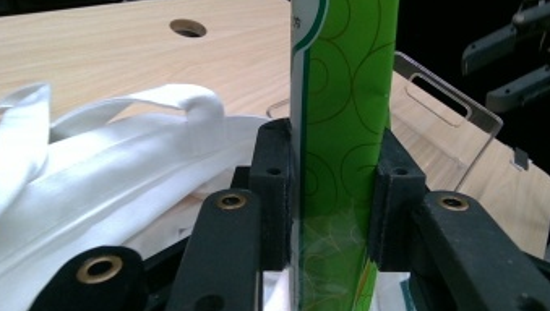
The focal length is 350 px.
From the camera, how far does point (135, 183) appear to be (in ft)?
0.719

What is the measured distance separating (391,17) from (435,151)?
420mm

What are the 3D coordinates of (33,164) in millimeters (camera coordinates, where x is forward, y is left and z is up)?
(189, 124, -5)

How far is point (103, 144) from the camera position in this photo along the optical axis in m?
0.211

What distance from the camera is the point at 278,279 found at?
0.240m

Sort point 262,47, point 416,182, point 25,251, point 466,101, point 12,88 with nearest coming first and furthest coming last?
1. point 416,182
2. point 25,251
3. point 12,88
4. point 466,101
5. point 262,47

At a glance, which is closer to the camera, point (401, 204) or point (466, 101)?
point (401, 204)

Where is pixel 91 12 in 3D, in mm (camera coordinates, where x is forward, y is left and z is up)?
(451, 228, 180)

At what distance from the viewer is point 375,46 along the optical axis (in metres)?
0.072

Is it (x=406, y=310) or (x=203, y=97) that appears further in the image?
(x=203, y=97)

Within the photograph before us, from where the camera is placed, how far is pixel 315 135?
8.1 centimetres

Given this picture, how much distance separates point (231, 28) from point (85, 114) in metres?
0.350

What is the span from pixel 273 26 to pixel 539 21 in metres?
0.394

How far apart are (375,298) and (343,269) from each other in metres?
0.134

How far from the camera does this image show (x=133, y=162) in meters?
0.215

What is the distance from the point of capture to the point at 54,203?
0.624 ft

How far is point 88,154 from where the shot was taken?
0.204 m

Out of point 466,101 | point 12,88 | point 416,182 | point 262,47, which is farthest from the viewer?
point 262,47

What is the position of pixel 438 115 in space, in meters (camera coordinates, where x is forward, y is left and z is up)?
(0.503, -0.242, 0.059)

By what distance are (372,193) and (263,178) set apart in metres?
0.027

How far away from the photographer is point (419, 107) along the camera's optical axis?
50.3 centimetres

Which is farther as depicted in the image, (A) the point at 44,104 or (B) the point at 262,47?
(B) the point at 262,47
